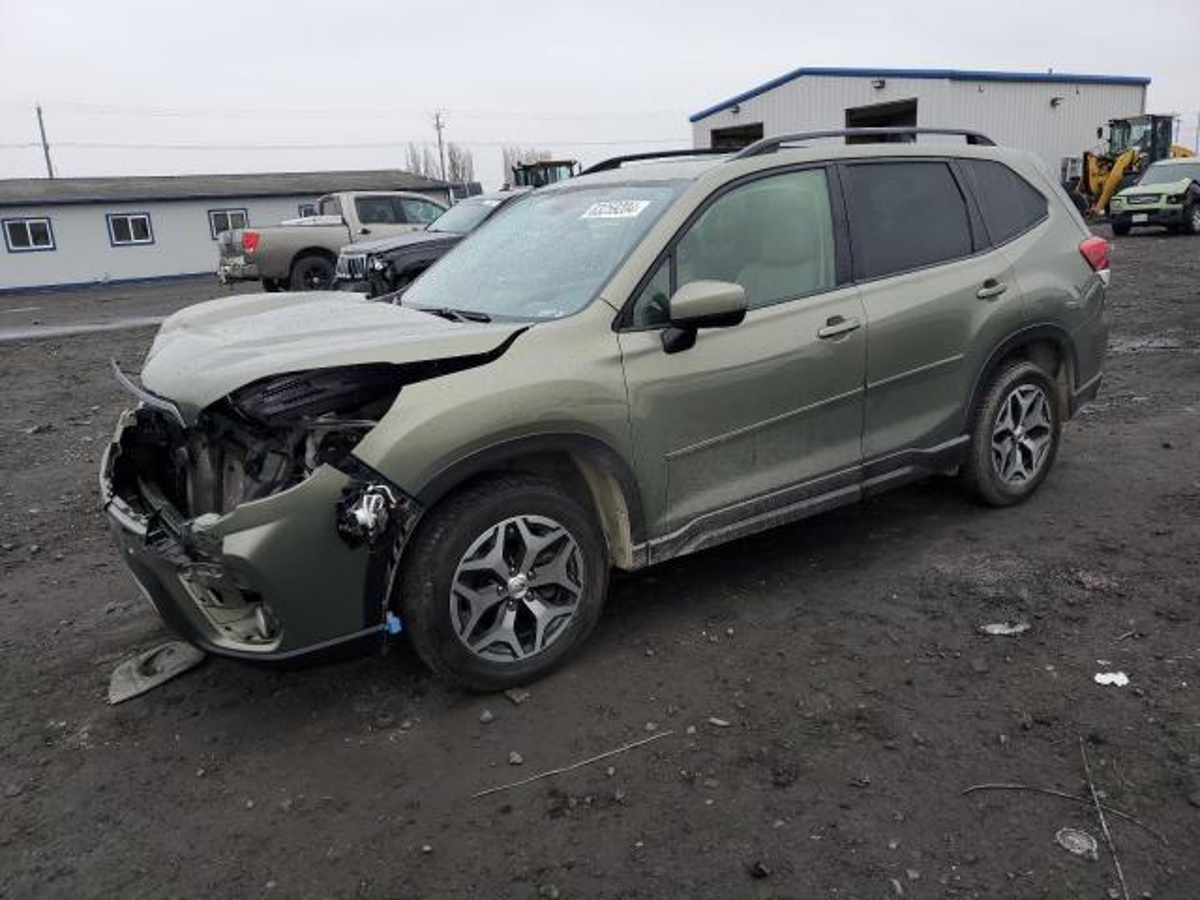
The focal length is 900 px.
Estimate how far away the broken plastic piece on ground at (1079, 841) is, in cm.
241.8
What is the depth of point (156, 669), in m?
3.588
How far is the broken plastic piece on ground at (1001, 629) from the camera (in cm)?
359.0
